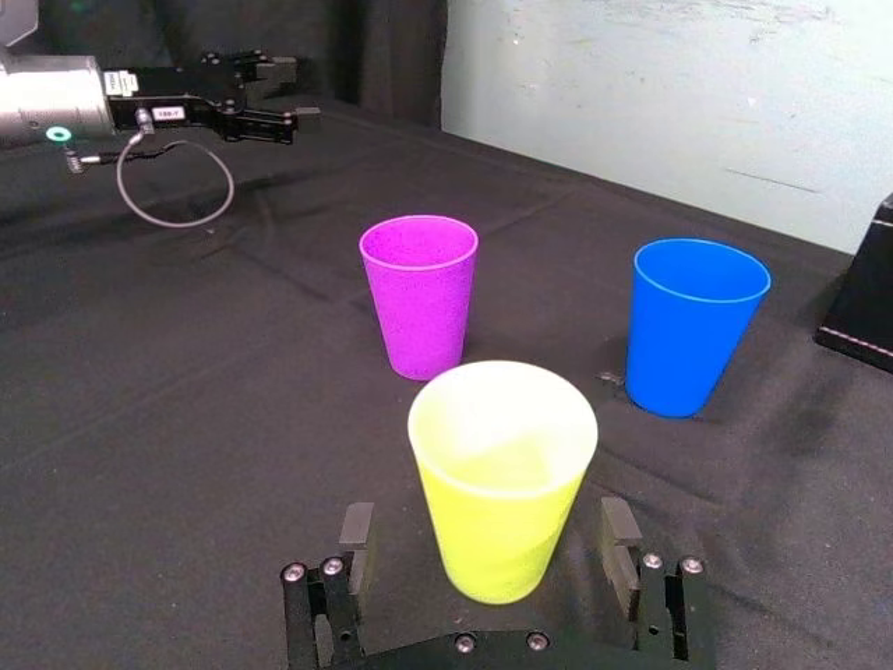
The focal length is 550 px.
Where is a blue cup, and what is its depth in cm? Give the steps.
Pixel: (684, 272)
Edges: (632, 398), (718, 243)
Size in the image = √((718 − 632)² + (398 − 243)²) = 177 px
True size ≈ 9.4 cm
Distance from the camera = focal length × true size / size in the image = 550 × 9.4 / 177 = 29.2 cm
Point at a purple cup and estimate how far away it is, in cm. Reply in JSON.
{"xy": [420, 275], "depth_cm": 27.3}
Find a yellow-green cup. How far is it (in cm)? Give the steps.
Pixel: (504, 432)
Edges: (484, 362), (542, 576)
Size in the image = √((542 − 484)² + (576 − 362)²) = 222 px
True size ≈ 8.8 cm
Distance from the camera = focal length × true size / size in the image = 550 × 8.8 / 222 = 21.8 cm
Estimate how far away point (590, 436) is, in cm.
18.1
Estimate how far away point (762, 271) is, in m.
0.265
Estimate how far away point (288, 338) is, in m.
0.364
